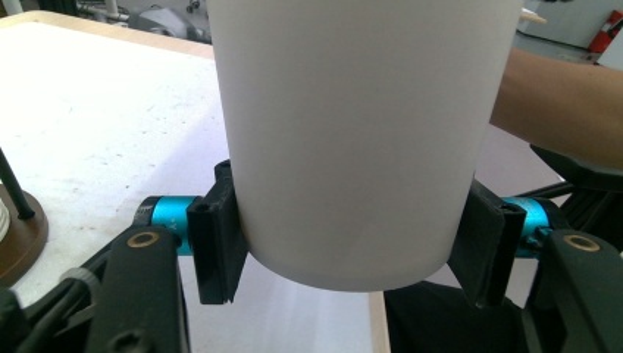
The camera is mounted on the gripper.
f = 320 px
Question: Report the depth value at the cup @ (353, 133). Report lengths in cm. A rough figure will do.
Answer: Its depth is about 6 cm.

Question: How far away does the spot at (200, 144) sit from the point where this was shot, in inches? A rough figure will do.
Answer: Estimated at 13 in.

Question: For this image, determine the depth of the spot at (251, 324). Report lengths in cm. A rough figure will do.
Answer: That's 19 cm.

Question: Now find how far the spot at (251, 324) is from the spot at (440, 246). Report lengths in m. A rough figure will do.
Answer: That's roughly 0.15 m.

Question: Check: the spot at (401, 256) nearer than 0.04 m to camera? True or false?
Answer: false

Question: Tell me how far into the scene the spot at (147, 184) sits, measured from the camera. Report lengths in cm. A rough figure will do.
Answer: Roughly 27 cm from the viewpoint.

